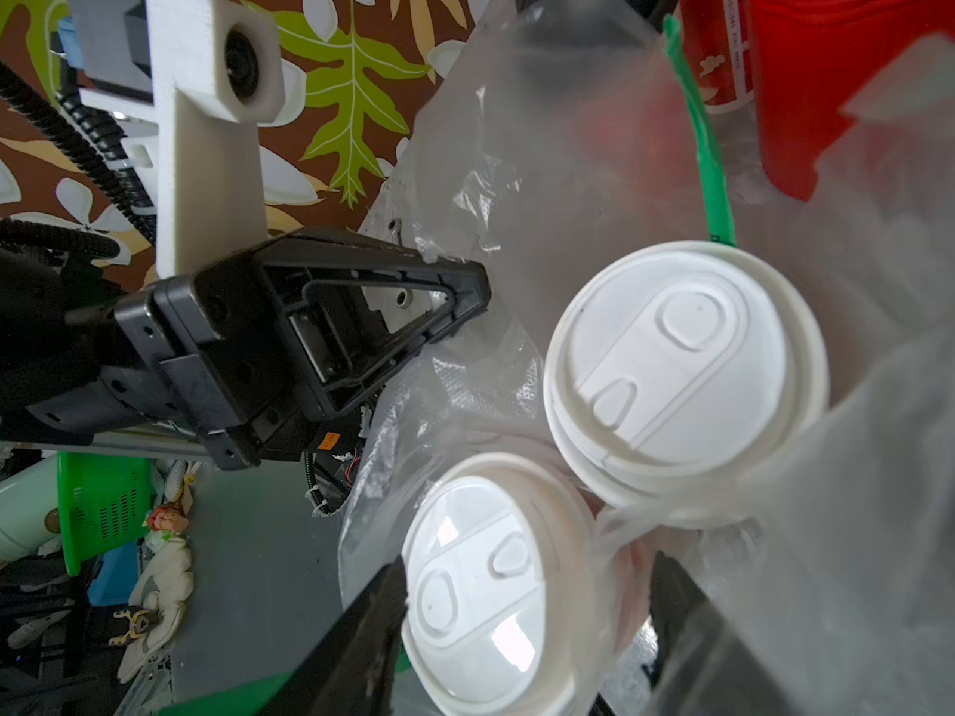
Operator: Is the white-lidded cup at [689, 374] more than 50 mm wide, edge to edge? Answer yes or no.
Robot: yes
